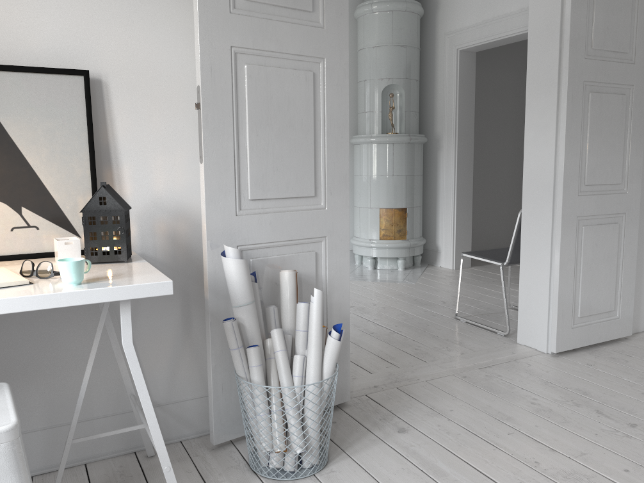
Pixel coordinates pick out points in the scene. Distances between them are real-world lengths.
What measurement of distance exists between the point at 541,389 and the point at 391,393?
72 centimetres

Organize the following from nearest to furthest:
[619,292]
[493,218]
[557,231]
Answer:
[557,231] < [619,292] < [493,218]

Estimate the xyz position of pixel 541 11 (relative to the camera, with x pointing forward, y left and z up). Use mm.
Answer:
(3050, -1184, 1236)

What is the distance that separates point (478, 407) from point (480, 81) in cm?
502

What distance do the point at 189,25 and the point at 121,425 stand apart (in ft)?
4.93

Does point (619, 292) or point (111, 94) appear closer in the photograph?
point (111, 94)

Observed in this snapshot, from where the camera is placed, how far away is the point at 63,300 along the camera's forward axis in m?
1.35

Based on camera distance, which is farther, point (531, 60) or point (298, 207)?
point (531, 60)

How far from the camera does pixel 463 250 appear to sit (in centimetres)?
573

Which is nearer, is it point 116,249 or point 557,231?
point 116,249

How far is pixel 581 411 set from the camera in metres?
2.46

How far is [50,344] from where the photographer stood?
6.50 feet

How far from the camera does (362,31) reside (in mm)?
5538

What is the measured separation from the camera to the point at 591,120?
304 cm

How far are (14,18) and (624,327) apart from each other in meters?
3.43

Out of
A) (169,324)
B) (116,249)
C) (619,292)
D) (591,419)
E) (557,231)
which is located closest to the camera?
(116,249)

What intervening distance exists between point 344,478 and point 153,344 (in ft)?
2.81

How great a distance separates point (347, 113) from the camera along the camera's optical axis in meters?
2.36

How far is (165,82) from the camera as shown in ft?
6.76

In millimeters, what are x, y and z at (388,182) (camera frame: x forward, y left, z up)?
(5514, -650, 576)

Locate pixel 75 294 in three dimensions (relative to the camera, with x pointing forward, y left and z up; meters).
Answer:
(1.37, 0.59, -0.13)

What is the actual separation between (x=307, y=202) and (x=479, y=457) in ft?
3.81

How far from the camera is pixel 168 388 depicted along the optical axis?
7.21 ft
